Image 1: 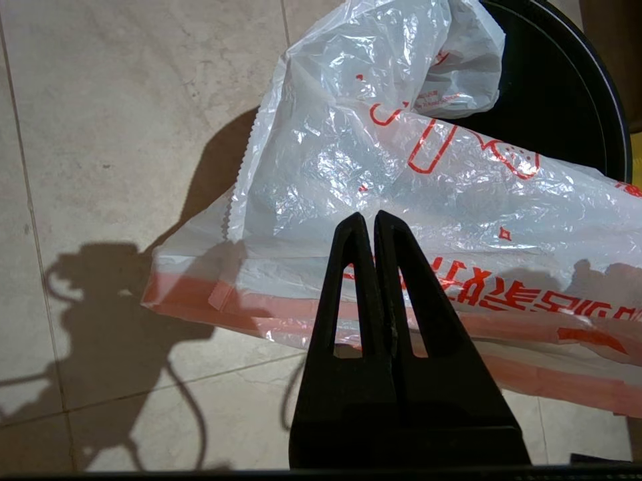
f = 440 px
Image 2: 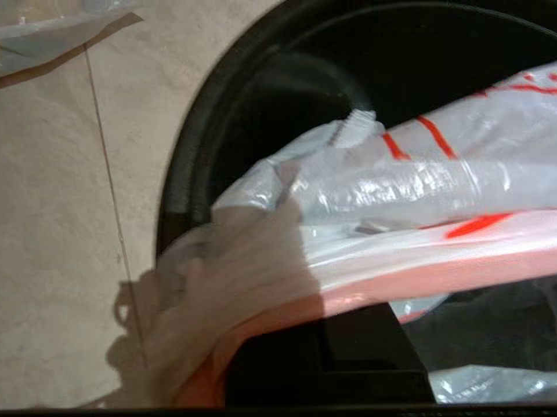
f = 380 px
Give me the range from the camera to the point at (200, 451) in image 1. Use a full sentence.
The camera's distance to the point at (200, 451) in image 1 comes out to 498 mm.

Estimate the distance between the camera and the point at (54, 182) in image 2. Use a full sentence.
Measured from the camera, the point at (54, 182) in image 2 is 432 mm away.

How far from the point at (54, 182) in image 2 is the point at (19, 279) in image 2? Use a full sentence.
distance from the point at (19, 279) in image 2 to the point at (54, 182) in image 2 is roughly 117 mm

